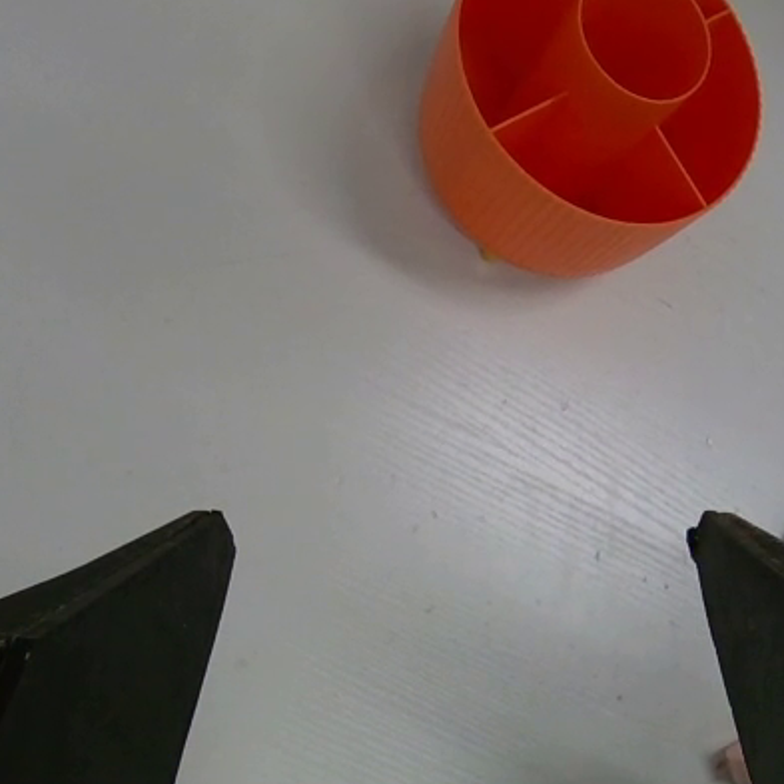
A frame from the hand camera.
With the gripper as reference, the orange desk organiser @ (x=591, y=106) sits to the right.
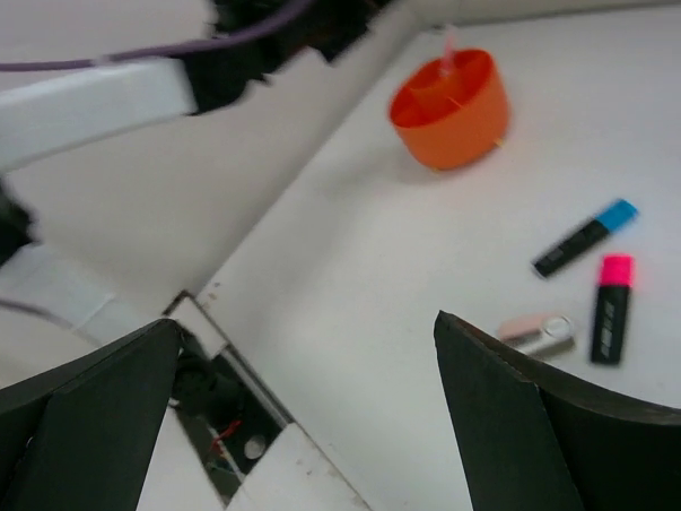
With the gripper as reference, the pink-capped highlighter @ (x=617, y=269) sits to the right.
